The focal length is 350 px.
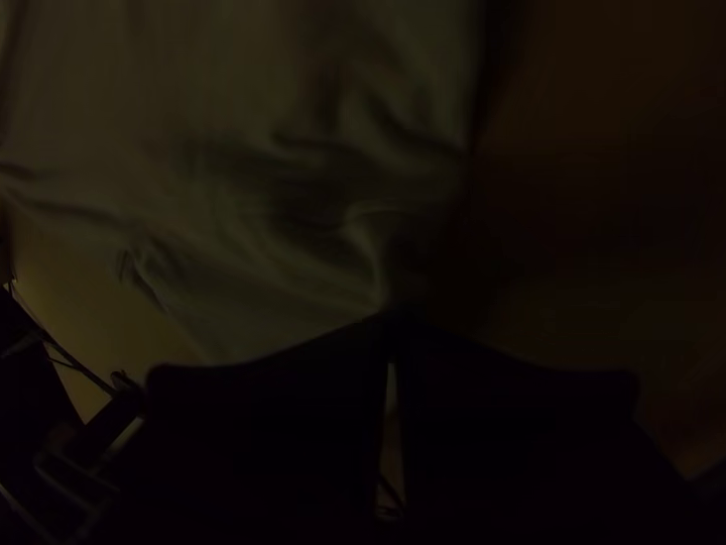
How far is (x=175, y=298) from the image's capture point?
0.482 ft

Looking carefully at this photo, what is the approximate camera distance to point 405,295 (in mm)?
116

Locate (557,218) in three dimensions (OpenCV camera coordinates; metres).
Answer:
(0.070, -0.018, 0.111)

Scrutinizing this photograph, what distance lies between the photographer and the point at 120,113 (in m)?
0.13

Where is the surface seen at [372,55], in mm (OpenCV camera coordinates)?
(2, -62, 85)

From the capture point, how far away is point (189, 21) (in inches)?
3.93

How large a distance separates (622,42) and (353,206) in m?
0.12

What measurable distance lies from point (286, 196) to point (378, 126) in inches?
1.53

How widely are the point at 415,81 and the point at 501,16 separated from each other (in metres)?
0.05

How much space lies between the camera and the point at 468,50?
7.9cm

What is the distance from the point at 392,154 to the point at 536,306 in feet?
0.28

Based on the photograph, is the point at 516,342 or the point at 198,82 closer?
the point at 198,82

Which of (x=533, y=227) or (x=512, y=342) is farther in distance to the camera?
(x=512, y=342)

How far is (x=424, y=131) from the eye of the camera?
9.2 centimetres

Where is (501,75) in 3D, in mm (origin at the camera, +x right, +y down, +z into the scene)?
(46, -66, 96)

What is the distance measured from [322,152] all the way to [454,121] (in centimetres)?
4.2

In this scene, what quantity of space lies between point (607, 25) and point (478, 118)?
0.07 meters

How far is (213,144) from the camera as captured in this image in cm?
11.5

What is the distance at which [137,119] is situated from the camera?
0.12 m

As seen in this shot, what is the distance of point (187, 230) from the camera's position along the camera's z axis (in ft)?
0.44
